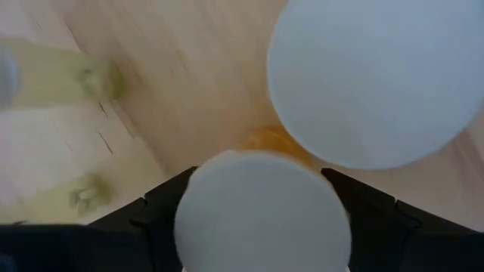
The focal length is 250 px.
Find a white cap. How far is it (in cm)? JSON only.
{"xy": [261, 219], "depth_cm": 6.5}
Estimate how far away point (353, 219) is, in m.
0.08
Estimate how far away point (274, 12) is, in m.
0.12
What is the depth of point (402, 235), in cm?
6.0
